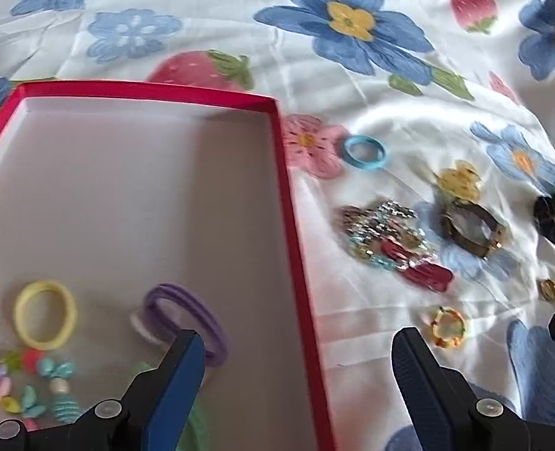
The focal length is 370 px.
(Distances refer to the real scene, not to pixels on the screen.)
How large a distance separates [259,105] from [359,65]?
226 mm

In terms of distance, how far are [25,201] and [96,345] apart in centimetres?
11.1

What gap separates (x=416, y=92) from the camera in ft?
1.42

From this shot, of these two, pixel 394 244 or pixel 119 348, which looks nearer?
pixel 119 348

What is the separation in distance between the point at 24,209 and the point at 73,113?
0.313ft

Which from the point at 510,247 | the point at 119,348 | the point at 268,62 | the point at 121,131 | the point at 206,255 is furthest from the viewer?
the point at 268,62

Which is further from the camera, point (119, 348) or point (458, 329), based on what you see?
point (458, 329)

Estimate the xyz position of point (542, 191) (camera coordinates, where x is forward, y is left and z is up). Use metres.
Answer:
(0.373, -0.324, 0.045)

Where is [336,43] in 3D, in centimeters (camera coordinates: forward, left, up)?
(45.6, -7.6, 24.5)

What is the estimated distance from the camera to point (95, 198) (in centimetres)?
21.9

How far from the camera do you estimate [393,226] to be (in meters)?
0.28

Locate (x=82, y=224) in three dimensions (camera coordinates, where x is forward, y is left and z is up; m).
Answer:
(0.206, 0.119, 0.002)

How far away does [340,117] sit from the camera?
0.35 metres

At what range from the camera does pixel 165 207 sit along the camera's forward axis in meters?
0.23

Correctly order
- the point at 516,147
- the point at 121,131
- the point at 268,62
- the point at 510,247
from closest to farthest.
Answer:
the point at 121,131
the point at 510,247
the point at 268,62
the point at 516,147

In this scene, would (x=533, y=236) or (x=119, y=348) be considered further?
(x=533, y=236)

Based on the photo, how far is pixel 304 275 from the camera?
0.19m

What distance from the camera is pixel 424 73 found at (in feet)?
1.59

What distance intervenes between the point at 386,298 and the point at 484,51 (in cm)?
61.5

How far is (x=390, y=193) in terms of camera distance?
30.7 centimetres

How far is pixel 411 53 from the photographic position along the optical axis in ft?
1.67

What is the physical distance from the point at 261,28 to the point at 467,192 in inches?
12.45

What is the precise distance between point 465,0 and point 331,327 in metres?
0.67
